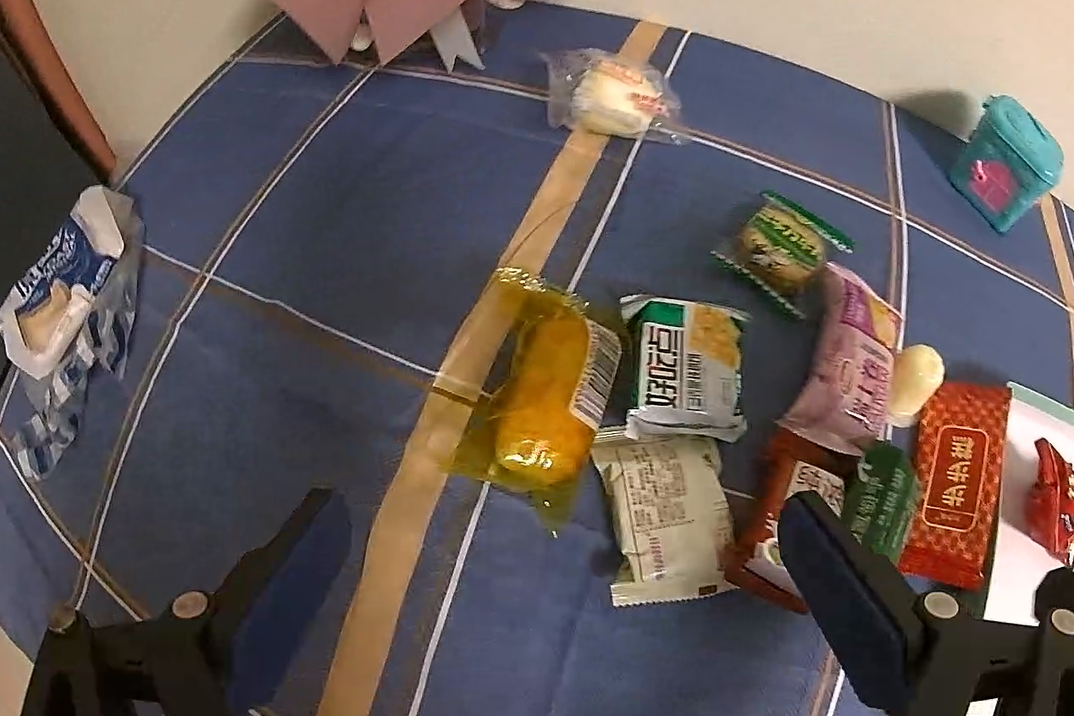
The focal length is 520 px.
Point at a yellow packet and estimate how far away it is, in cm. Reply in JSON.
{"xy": [528, 440], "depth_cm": 20.7}
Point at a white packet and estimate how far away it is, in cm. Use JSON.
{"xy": [669, 505], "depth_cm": 22.0}
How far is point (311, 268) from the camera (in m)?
0.292
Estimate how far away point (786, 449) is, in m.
0.231
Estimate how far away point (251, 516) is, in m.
0.229
